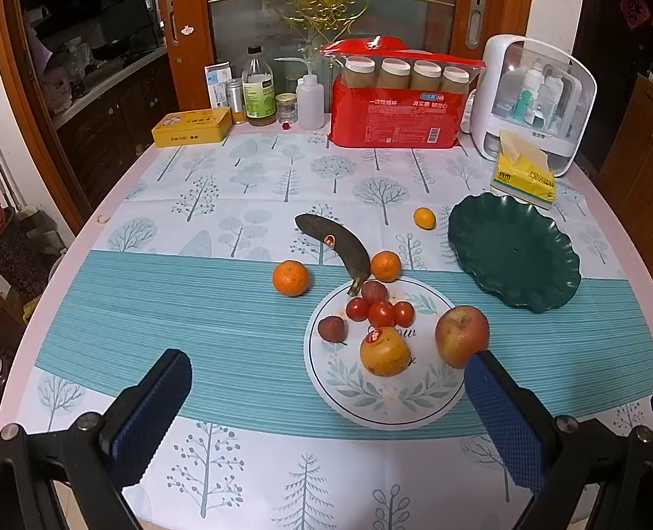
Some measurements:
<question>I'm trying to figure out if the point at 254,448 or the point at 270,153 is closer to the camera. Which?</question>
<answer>The point at 254,448 is closest.</answer>
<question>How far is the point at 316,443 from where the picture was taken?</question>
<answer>I'd estimate 11.6in.</answer>
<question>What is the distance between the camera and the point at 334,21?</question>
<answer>Roughly 24.2in from the viewpoint.</answer>
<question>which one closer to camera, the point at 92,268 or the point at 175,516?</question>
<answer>It looks like the point at 175,516 is nearer.</answer>
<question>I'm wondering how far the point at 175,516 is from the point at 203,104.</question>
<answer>Roughly 35.8in in a straight line.</answer>
